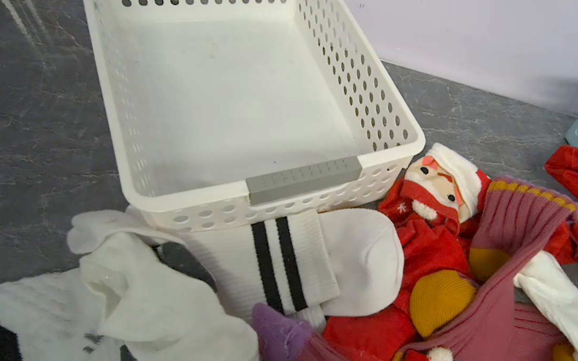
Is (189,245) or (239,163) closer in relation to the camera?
(189,245)

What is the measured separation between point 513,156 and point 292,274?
30.5 centimetres

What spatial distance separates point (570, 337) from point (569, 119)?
1.099ft

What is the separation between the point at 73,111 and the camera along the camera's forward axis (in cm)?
37.6

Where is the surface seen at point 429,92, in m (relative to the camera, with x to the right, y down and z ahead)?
(0.178, -0.105, 0.438)

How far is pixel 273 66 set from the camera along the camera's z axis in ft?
1.403

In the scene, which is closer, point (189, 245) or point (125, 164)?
point (125, 164)

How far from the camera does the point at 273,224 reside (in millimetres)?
287

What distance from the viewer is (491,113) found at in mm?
427

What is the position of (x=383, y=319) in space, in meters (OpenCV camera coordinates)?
(0.068, 0.094, 0.242)

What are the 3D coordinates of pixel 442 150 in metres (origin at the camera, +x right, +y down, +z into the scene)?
(0.144, -0.028, 0.317)

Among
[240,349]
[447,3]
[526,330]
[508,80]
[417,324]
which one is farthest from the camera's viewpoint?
[508,80]

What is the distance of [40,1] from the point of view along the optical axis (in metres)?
0.458

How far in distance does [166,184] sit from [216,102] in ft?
0.331

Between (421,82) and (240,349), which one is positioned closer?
(240,349)

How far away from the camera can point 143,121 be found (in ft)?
1.185

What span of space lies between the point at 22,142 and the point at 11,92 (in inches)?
2.19

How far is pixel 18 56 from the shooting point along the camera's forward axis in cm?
41.0

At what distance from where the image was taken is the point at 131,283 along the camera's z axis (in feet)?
0.776

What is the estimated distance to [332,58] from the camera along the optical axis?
402 millimetres

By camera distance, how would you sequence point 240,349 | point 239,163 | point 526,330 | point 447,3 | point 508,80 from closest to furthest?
1. point 240,349
2. point 526,330
3. point 239,163
4. point 447,3
5. point 508,80

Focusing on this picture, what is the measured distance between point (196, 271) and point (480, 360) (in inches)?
8.34

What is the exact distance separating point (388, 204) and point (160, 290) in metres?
0.192
